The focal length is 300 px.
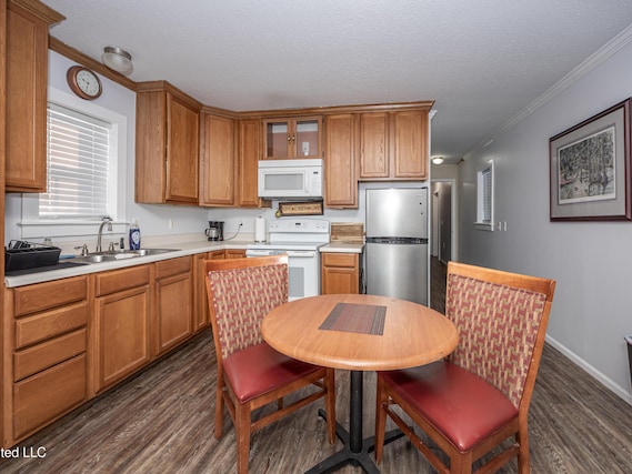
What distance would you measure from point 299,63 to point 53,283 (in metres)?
2.18

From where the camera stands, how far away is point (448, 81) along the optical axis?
8.80 feet

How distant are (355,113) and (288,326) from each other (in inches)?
109

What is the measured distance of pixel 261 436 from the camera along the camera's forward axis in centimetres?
160

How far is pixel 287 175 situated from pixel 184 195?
3.60 feet

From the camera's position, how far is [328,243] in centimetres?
360

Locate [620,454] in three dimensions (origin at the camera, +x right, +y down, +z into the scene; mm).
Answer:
(1487, 1066, 1549)

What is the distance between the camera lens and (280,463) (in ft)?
4.66

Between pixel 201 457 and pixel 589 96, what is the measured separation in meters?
3.52

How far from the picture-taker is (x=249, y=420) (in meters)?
1.24

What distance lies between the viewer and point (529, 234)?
10.8 feet

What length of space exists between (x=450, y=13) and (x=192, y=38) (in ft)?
5.33

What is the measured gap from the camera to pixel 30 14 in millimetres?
1672

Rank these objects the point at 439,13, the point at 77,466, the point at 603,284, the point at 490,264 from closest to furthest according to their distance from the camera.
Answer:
the point at 77,466
the point at 439,13
the point at 603,284
the point at 490,264

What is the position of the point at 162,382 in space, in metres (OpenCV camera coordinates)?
(-1.10, 1.04, 2.13)

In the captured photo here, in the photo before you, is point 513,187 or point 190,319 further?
point 513,187

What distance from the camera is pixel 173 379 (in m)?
2.18

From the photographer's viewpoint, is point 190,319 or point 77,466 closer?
point 77,466

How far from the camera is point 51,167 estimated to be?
2.10 m

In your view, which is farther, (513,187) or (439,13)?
(513,187)

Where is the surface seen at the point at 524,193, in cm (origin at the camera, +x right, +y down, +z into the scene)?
(225, -47, 338)

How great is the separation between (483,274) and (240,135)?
298cm

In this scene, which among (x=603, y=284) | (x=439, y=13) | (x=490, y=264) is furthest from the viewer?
(x=490, y=264)
